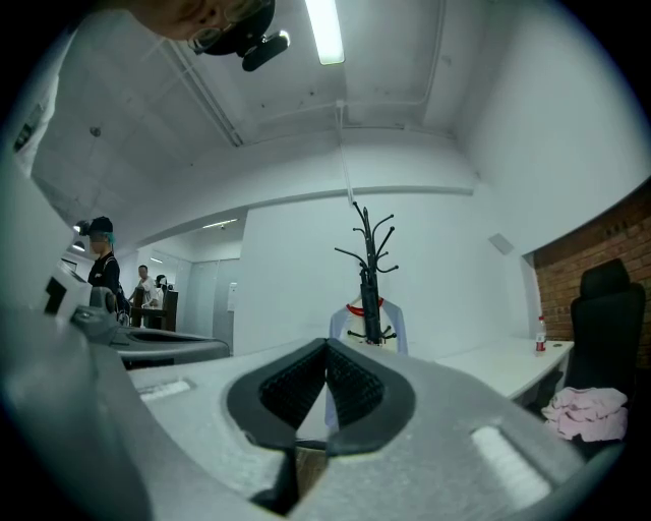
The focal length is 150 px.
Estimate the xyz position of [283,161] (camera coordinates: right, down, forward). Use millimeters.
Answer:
(-536, -1209, 1674)

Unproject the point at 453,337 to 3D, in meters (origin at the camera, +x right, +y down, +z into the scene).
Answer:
(0.939, 0.582, 0.877)

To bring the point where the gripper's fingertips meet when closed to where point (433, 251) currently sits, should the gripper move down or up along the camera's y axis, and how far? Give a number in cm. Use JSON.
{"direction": "up", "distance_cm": 11.2}

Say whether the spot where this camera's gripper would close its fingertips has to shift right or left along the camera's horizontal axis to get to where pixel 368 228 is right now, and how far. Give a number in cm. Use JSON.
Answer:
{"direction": "right", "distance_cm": 25.6}

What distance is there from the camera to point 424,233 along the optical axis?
117.6cm

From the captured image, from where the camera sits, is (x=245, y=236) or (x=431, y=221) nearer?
(x=431, y=221)

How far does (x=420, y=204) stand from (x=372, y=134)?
1.153 meters

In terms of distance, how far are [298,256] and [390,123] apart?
6.903 ft

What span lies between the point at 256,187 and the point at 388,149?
1.583 meters

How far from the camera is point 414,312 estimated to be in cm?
99.1

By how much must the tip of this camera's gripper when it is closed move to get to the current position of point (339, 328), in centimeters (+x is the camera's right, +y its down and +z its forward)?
(7.0, 29.7, 63.0)

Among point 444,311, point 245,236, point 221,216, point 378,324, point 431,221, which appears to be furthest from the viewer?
point 221,216

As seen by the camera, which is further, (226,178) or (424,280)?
(226,178)

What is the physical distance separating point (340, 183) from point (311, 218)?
17.67 inches

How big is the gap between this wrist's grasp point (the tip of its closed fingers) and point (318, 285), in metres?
1.071

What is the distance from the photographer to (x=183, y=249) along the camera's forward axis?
3.949 m

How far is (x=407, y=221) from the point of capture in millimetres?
1237

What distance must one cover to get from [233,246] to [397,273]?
13.132ft

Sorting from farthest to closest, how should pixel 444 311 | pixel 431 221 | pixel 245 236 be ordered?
pixel 245 236 → pixel 431 221 → pixel 444 311

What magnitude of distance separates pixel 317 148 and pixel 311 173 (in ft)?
1.588

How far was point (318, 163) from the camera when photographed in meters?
1.556

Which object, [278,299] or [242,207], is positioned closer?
[278,299]

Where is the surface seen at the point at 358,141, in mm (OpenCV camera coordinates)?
(387, -1428, 1587)

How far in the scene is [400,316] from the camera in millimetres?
848

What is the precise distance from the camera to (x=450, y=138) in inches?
56.78

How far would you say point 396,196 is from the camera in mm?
1339

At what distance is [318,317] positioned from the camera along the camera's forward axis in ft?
3.550
